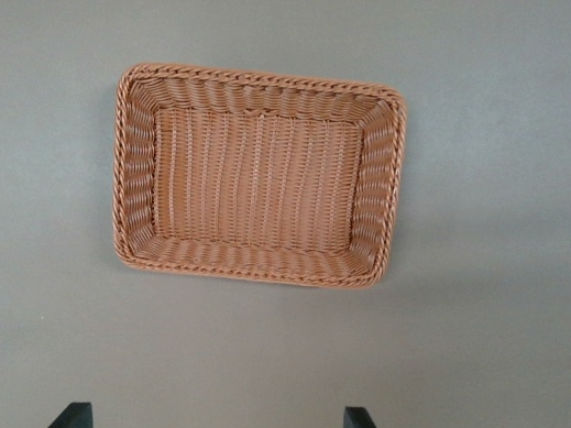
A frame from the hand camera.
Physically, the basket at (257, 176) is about 31 cm in length.
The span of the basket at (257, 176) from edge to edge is 22 cm.
